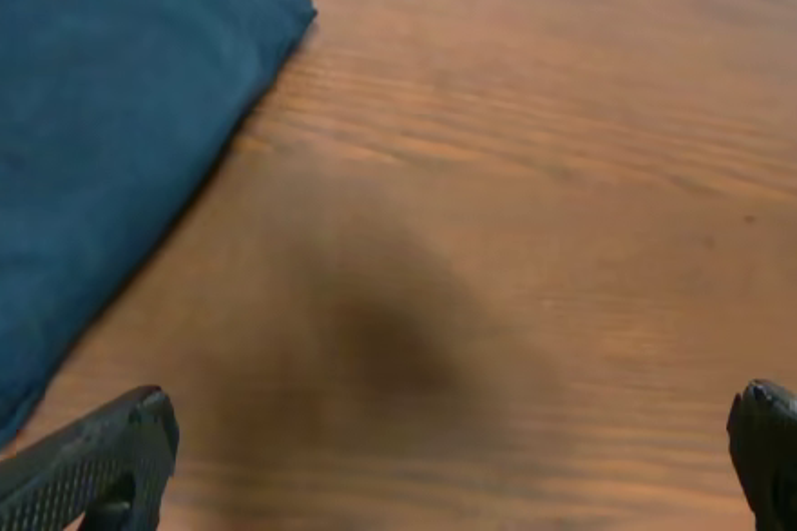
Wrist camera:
Quick sanity check: is the navy cloth seen at [82, 48] closer than 10 cm to the end effector tips? Answer yes or no.
Answer: No.
